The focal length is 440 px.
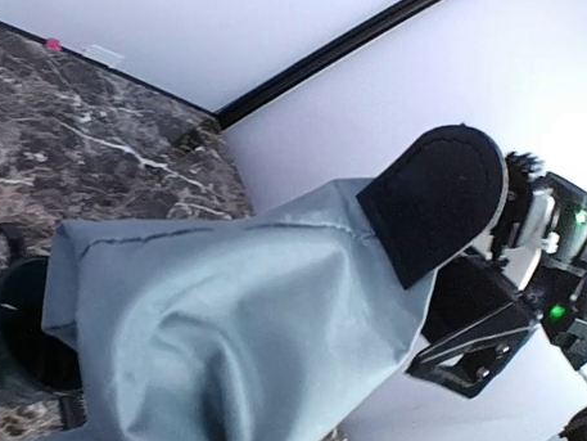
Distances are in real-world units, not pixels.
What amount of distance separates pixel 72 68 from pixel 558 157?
0.778 meters

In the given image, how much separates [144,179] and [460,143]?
486mm

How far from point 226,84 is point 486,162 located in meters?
0.772

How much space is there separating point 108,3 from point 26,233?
331 millimetres

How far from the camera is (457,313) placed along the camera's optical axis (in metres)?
0.260

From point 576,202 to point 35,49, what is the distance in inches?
22.10

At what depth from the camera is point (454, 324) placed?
259 mm

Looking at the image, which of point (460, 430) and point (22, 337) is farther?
point (460, 430)

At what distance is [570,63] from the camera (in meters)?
0.669

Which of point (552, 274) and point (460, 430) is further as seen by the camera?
point (460, 430)

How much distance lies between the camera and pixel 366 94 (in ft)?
2.670

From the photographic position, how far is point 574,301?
309 millimetres

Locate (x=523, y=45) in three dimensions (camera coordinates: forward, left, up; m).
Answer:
(0.703, -0.437, 0.313)

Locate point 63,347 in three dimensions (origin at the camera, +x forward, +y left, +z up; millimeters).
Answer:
(275, 161, -93)

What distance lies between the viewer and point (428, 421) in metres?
0.734

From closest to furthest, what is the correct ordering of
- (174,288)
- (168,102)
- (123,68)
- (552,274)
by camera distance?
(174,288)
(552,274)
(123,68)
(168,102)

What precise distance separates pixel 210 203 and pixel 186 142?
0.108 m

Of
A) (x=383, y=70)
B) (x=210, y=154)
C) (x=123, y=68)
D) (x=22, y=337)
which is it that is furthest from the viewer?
(x=383, y=70)

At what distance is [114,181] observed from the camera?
0.470 metres

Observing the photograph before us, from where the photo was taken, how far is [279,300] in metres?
0.080

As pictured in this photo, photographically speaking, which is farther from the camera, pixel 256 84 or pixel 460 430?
pixel 256 84

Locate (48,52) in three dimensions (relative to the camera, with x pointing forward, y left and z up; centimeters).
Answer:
(44.5, 29.2, 20.3)

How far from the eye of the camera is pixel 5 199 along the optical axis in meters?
0.319
